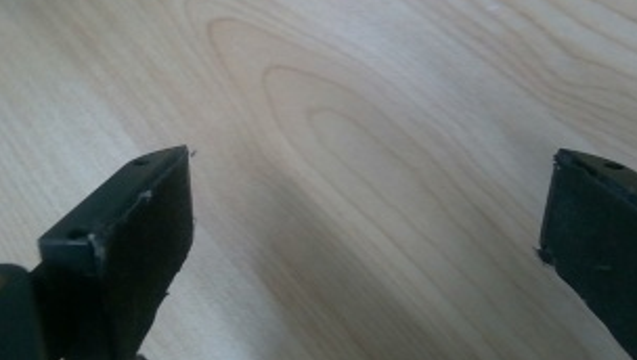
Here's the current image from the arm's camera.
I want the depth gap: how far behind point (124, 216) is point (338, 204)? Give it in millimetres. 59 mm.
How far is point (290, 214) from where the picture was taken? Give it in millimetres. Looks like 130 mm.
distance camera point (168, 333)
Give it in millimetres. Somewhere near 127 mm.
